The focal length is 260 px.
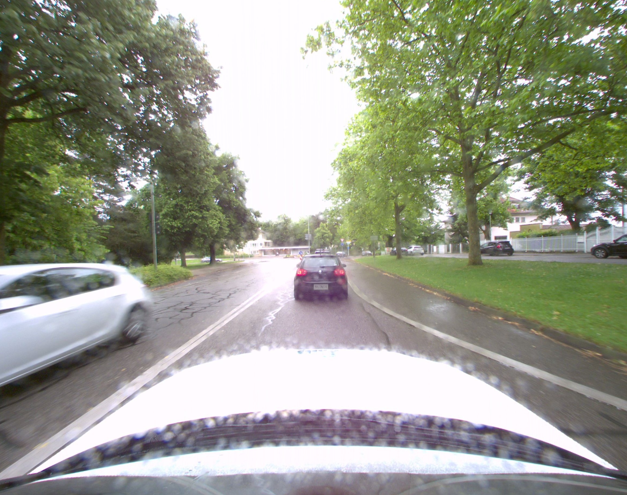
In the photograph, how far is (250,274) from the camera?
19.5 m

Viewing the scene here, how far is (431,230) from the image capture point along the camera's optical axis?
52149 millimetres

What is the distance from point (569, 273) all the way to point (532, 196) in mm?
23641

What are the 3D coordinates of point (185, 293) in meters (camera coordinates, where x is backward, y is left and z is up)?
(-10.89, 5.33, -1.92)

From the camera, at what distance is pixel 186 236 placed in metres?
29.7

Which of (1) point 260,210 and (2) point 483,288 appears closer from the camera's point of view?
(2) point 483,288

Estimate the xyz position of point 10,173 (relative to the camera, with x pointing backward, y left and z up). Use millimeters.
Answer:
(-7509, 8690, 2096)

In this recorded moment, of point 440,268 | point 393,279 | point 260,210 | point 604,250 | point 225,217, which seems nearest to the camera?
point 393,279

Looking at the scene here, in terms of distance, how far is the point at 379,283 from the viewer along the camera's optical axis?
40.5 ft

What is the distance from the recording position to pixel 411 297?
8.66m

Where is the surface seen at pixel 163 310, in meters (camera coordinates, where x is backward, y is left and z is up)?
(-5.57, 3.22, -1.33)

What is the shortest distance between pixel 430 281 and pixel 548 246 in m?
24.1

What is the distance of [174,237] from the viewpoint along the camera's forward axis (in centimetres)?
2599

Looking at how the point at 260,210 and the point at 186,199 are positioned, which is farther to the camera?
the point at 260,210

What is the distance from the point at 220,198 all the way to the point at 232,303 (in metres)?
28.0

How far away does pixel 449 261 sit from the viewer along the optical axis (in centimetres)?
1955

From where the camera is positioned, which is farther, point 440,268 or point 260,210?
point 260,210

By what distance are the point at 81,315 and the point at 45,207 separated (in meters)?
7.66

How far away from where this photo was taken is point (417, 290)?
33.7 ft

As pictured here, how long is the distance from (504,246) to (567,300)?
2325 centimetres

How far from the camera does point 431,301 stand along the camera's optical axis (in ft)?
25.8

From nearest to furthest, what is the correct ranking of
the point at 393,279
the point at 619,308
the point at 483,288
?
the point at 619,308 → the point at 483,288 → the point at 393,279

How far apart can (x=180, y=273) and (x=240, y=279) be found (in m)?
4.81
